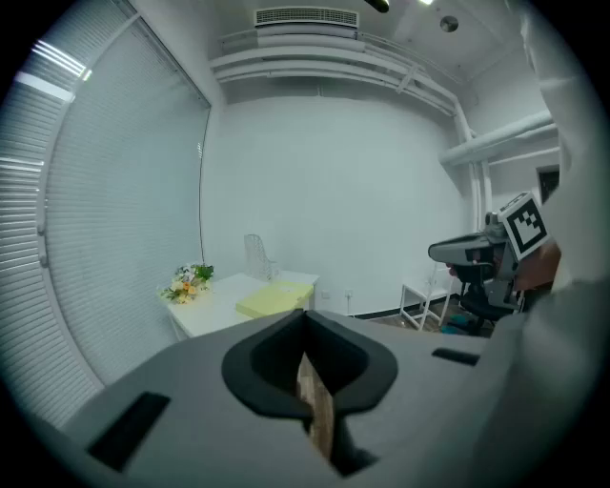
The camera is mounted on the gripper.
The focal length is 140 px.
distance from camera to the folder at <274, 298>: 0.62 m.
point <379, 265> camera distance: 1.47 m.
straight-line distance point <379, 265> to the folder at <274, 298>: 1.29 m.
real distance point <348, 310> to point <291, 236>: 1.03 m.
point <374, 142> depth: 1.40 m.
